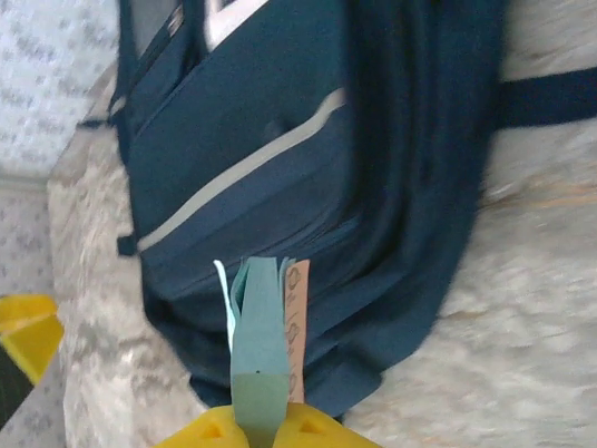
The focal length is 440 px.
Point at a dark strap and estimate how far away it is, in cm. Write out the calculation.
Position in the image: (556, 99)
Edge pixels: (550, 76), (558, 124)
Size in pixels = √((558 - 550)² + (124 - 76)²) = 49 px
True size ≈ 2.4 cm
Depth = focal length · true size / size in pixels = 440 · 2.4 / 49 = 21.6 cm
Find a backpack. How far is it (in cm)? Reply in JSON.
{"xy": [323, 138], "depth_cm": 22.1}
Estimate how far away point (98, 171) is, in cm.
65.7
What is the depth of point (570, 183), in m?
0.199
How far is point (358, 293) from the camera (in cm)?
22.6
